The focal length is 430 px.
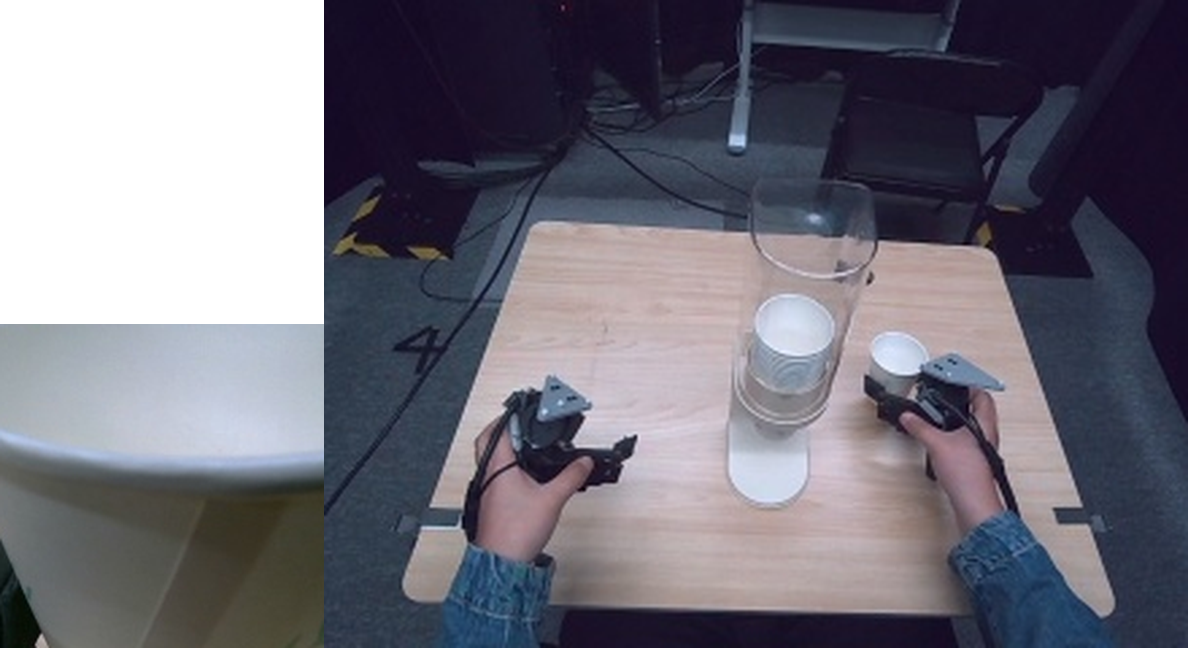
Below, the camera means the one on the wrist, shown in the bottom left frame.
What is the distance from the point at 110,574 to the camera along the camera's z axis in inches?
1.77

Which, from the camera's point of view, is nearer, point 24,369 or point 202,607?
point 202,607

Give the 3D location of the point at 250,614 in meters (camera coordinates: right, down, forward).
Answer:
(0.010, 0.014, 0.047)

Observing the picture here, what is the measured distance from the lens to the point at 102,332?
0.270 feet

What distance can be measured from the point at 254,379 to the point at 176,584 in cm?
5.5

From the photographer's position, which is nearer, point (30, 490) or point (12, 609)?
point (30, 490)

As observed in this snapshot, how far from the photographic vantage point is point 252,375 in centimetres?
8.6

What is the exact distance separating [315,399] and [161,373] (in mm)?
30

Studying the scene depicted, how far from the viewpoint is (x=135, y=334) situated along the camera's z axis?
85 millimetres

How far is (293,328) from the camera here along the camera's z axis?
8.0cm

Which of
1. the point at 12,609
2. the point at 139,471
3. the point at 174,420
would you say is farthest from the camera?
the point at 174,420

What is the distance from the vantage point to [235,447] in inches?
3.47

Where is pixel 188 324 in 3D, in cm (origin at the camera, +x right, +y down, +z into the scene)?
(0.5, -3.2, 8.6)

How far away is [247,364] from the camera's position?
0.085 m

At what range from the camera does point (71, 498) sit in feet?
0.129

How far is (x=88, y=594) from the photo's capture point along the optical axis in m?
0.049

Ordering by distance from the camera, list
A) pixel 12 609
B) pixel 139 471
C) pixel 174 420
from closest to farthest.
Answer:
pixel 139 471 → pixel 12 609 → pixel 174 420

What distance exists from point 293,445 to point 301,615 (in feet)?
0.134

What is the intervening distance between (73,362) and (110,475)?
0.052 metres

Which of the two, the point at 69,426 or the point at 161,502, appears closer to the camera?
the point at 161,502

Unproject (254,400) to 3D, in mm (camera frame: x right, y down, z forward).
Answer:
(18, -17, 86)

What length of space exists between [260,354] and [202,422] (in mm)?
17
